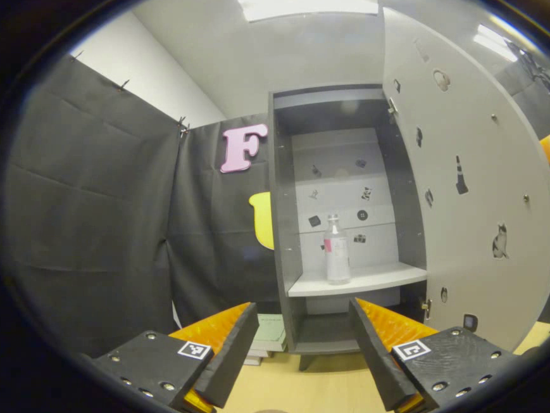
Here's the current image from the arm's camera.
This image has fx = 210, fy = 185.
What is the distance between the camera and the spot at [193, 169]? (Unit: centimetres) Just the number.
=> 121.7
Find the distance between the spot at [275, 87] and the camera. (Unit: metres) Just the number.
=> 2.238
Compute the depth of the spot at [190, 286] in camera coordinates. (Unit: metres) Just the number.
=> 1.018
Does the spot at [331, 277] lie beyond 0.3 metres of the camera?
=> Yes
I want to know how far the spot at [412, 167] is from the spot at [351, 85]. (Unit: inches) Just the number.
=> 14.8
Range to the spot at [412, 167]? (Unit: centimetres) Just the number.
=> 41.4
